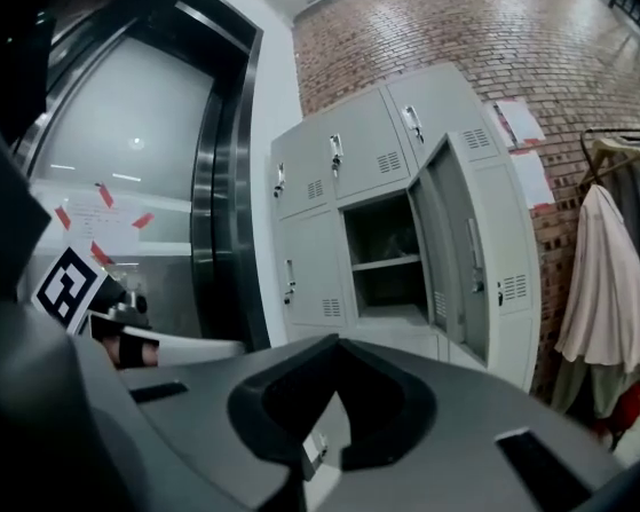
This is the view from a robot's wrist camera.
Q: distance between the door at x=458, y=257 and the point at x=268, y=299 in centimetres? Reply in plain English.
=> The distance of the door at x=458, y=257 from the point at x=268, y=299 is about 66.5 centimeters.
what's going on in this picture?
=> a wide-angle view past a dark gripper shows grey metal lockers against a brick wall, with a dark-framed glass panel on the left and clothes hanging on the right.
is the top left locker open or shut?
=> it's shut.
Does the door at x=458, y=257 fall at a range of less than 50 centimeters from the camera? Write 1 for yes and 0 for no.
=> 1
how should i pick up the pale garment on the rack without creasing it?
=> lift it gently by its hanger
